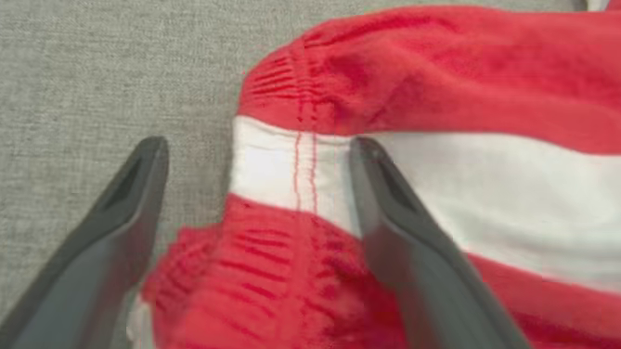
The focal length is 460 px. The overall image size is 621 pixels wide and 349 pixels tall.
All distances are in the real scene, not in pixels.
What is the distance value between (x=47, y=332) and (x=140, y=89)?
0.269 ft

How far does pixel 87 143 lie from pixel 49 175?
1.3 cm

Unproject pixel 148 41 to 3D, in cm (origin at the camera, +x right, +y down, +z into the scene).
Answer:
(-5.1, -4.2, 13.6)

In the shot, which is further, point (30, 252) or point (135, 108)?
point (135, 108)

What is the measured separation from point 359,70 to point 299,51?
19 millimetres

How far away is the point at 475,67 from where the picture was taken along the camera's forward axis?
0.131 m

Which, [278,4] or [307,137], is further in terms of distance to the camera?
[278,4]

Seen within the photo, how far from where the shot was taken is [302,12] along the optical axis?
161 millimetres

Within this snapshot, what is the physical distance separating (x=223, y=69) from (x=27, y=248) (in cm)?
7.5

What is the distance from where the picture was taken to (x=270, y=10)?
15.7 centimetres

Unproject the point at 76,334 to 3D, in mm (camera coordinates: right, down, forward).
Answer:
(-33, 23, 63)

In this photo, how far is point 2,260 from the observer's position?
9.6 cm

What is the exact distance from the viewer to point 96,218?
7.7cm

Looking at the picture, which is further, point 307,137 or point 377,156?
point 307,137

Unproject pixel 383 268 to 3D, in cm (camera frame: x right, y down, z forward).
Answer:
(1.3, 1.7, 8.9)

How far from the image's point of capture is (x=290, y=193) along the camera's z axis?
4.49 inches

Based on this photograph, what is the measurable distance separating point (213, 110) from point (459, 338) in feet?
0.288

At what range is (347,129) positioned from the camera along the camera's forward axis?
127 millimetres

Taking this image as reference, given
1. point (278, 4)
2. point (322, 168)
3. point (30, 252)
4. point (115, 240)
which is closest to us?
point (115, 240)

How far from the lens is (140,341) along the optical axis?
0.097m

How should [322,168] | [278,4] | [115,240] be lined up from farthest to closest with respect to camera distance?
[278,4] > [322,168] > [115,240]

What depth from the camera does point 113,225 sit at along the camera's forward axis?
3.02 inches

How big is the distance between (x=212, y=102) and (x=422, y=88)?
2.31 inches
